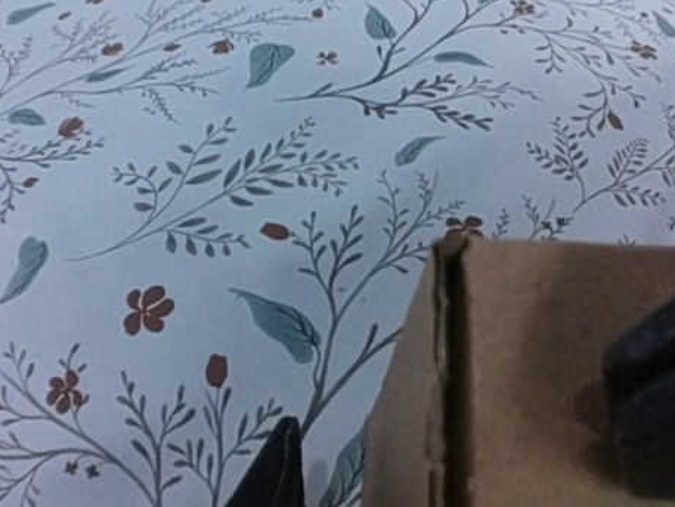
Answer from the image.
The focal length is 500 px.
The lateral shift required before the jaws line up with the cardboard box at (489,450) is 1.1 centimeters to the right.
